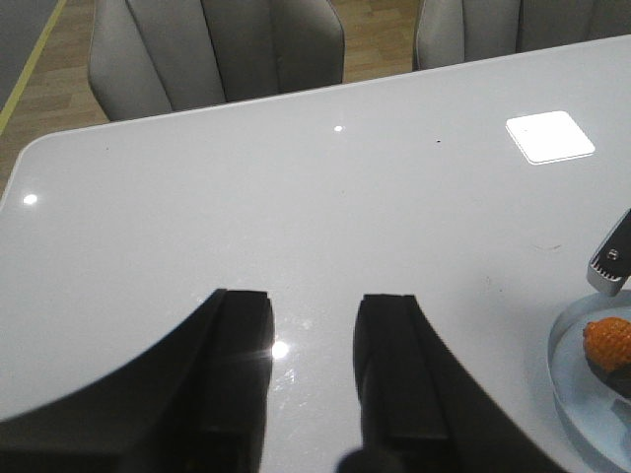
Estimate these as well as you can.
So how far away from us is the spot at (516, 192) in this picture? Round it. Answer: Depth: 24 inches.
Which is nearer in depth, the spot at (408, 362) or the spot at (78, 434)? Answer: Looks like the spot at (78, 434).
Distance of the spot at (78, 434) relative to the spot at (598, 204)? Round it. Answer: My estimate is 25 inches.
